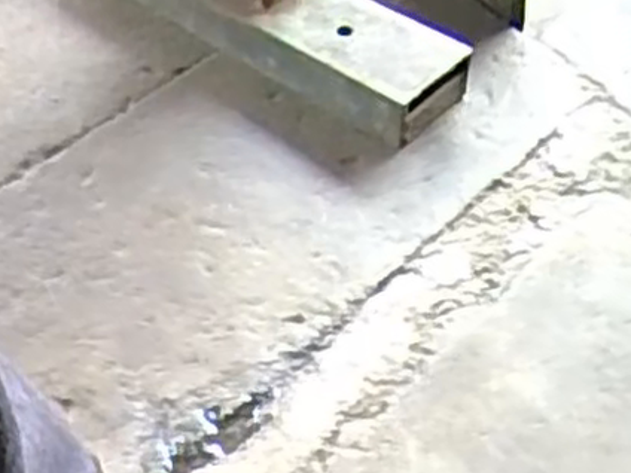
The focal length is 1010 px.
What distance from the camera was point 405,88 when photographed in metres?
1.042

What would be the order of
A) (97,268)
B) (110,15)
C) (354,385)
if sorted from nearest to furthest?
(354,385) < (97,268) < (110,15)

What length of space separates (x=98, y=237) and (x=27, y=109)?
226mm

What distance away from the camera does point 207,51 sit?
3.847ft

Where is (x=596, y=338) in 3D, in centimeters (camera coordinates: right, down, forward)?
(24.4, 8.8, 91.4)

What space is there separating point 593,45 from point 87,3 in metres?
0.627

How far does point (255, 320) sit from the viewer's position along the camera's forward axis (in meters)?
0.943

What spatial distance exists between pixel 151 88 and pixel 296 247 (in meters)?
0.303

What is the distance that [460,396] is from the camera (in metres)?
0.880

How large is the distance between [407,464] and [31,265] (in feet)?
1.347

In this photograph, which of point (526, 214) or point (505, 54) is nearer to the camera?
point (526, 214)

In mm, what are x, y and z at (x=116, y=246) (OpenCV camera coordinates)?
(-200, 10, 1003)

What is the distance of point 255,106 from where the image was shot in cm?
112.6

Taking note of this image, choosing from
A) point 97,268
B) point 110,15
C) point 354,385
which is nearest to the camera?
point 354,385

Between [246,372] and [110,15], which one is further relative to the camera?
[110,15]

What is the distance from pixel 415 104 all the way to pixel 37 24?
511mm

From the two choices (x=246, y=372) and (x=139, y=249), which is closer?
(x=246, y=372)

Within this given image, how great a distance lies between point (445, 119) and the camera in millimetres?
1100

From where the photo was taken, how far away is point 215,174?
1.059 m

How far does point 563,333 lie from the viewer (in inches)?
36.26

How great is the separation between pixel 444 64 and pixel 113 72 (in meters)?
0.397

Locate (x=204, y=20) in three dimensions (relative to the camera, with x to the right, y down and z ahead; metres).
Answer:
(-0.134, -0.261, 1.195)

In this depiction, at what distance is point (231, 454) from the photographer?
0.853 meters
